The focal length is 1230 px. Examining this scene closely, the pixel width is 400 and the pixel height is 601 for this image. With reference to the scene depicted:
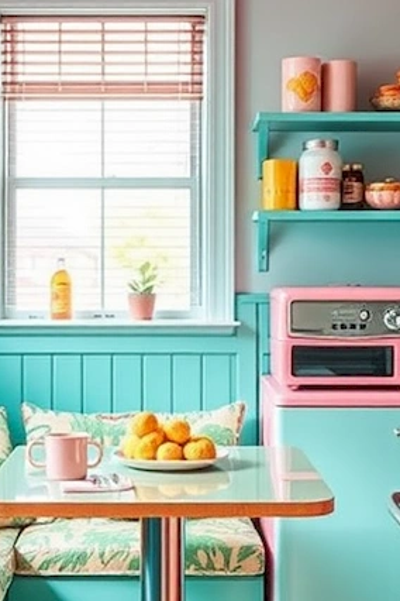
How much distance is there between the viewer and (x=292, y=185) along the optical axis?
4.20 metres

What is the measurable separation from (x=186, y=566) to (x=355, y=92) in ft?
5.68

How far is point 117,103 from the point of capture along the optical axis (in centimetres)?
444

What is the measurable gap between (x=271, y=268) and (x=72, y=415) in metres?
0.88

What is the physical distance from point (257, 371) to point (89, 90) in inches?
45.9

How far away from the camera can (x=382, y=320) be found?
389 centimetres

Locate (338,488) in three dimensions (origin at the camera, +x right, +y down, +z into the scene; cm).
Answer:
(42, 57, 372)

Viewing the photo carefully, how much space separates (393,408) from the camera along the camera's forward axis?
3750mm

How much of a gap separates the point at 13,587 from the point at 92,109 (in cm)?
172

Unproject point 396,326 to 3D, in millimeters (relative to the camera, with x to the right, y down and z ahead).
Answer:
(616, 83, 3882)

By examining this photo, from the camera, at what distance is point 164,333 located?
4.35 metres

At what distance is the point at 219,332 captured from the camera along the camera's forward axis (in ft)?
14.3

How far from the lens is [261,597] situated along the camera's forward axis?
3.78 m

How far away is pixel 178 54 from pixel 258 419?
1.33m

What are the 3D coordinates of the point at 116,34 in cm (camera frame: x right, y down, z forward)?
(-30, -94, 440)

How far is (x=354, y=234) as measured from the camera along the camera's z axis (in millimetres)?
4426

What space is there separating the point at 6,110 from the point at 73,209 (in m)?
0.43

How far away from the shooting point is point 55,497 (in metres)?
2.61
